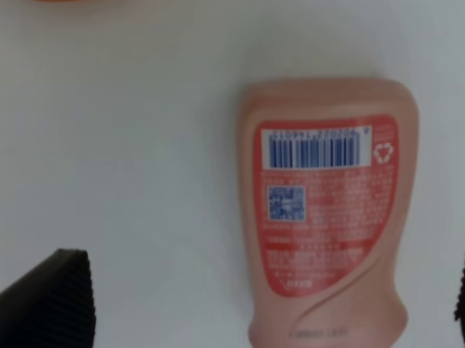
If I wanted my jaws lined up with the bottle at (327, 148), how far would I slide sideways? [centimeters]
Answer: right by 1.6
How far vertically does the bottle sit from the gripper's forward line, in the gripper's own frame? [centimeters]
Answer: up by 1.2
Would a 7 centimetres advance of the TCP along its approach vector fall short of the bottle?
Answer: No
